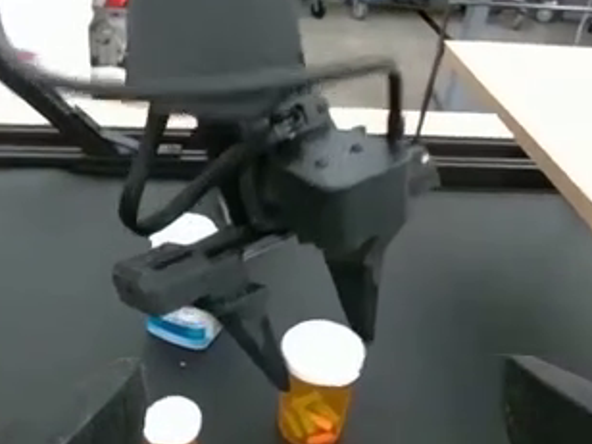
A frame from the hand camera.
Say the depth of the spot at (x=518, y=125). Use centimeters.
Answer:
Close to 42.2 cm.
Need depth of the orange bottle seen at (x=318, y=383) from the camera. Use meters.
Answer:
Depth: 0.323 m.
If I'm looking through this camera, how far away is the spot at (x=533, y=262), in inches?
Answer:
21.7 in or so.
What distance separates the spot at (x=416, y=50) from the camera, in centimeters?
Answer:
Somewhere near 379.8 cm.
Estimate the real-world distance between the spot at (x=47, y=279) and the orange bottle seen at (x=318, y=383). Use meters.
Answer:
0.250 m
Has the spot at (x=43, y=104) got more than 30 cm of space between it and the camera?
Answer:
Yes
